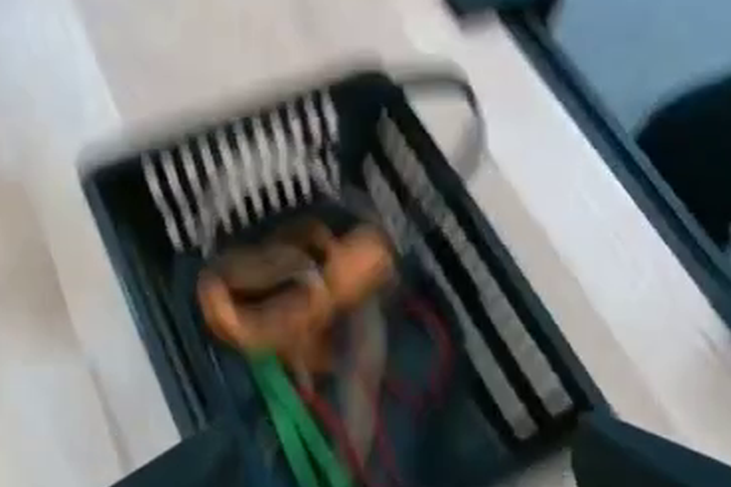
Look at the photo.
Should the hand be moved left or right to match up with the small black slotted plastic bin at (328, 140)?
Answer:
left
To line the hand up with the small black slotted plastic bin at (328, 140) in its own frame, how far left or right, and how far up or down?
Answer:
left by 1.7 centimeters, up by 3.8 centimeters
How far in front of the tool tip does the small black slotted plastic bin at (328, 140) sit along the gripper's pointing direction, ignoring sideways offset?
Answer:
approx. 15.0 centimeters
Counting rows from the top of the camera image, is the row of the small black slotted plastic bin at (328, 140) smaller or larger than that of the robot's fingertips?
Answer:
smaller
